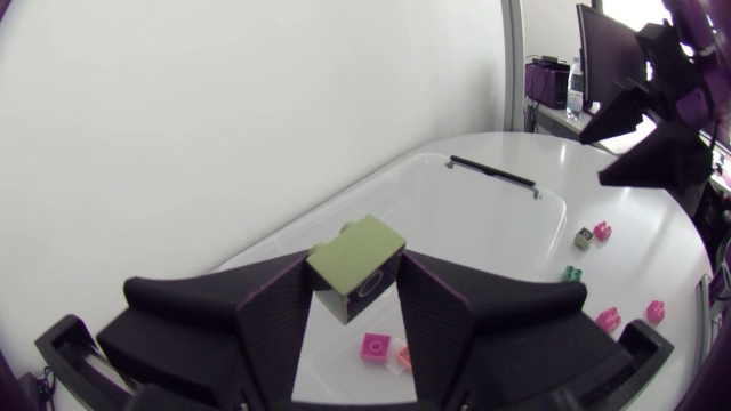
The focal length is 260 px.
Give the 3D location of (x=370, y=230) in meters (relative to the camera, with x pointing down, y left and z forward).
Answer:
(0.017, -0.006, 0.098)

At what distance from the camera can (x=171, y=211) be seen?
36.3cm

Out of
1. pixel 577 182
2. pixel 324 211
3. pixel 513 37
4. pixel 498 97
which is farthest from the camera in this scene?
pixel 498 97

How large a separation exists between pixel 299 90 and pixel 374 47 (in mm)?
233

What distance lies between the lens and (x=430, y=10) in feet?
2.162

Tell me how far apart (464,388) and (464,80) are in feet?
3.511

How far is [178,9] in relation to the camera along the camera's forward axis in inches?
10.43

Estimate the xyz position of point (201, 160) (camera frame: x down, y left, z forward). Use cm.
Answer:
(-4.4, 25.8, 38.1)

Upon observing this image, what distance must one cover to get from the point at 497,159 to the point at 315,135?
48.2 cm

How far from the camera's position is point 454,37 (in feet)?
2.577

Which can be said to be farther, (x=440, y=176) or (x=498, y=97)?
(x=498, y=97)

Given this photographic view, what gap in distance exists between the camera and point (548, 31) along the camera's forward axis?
3.967ft

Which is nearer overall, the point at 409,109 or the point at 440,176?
the point at 440,176

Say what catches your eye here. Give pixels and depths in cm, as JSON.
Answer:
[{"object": "light green duplo brick", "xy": [356, 265], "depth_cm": 9.0}]

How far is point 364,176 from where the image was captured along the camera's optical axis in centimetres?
67.1

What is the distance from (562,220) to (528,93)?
1278 mm

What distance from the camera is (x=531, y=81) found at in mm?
1027

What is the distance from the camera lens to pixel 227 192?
43.2cm
